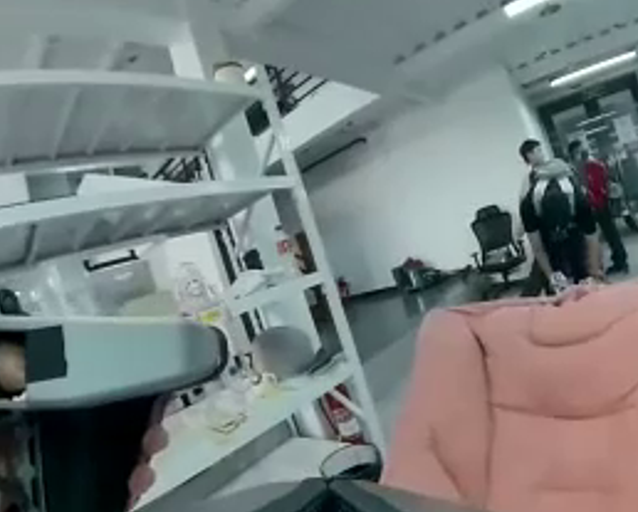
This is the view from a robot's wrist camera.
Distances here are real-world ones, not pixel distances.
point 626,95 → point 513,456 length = 640 centimeters
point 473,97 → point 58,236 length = 479 centimeters
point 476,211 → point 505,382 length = 435 centimeters
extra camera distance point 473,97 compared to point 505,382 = 377 centimeters
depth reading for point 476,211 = 460 centimeters
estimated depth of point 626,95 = 445 centimeters
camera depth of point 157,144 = 172 centimeters
